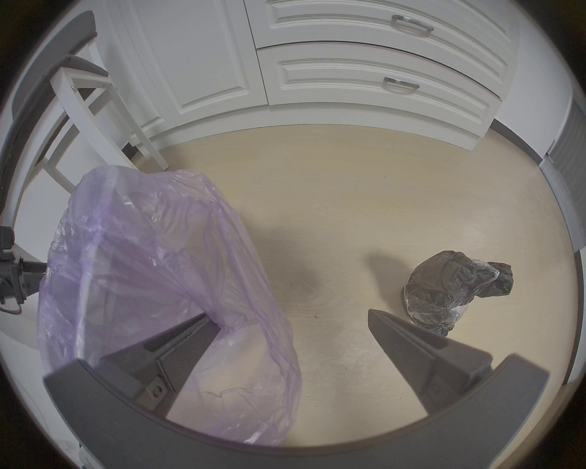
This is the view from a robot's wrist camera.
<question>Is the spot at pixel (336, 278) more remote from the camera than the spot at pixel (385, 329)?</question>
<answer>yes</answer>
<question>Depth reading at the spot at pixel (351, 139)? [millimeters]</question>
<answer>about 418 millimetres</answer>
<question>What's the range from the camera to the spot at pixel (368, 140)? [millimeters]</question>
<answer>about 410 millimetres</answer>
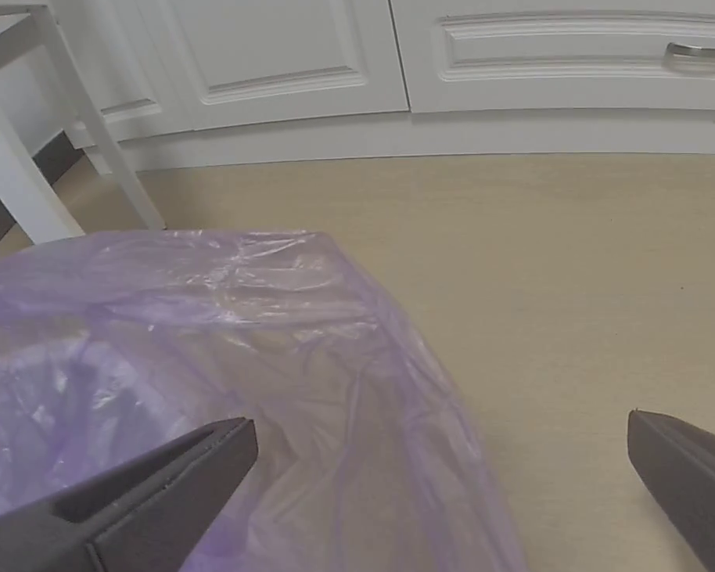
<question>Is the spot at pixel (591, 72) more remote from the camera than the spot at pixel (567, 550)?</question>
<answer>yes</answer>
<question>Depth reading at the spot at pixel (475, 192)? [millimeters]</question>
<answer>about 521 millimetres</answer>
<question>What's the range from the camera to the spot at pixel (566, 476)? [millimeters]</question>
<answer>about 284 millimetres</answer>
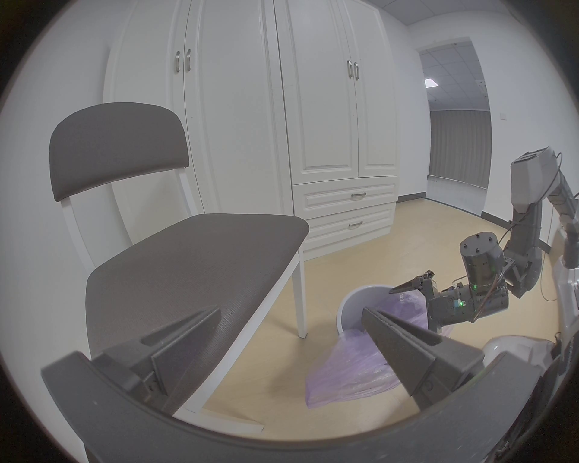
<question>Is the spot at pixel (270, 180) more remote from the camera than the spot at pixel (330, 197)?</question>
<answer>no</answer>
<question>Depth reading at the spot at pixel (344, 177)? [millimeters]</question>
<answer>about 776 millimetres</answer>
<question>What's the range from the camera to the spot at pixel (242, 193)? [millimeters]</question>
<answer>about 647 millimetres</answer>
